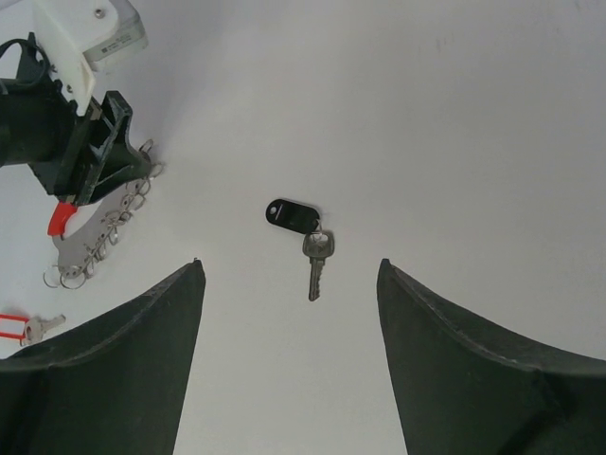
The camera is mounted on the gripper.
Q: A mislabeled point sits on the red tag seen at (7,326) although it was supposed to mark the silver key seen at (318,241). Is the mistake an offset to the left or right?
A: left
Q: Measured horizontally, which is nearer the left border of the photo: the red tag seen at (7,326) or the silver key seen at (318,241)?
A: the red tag
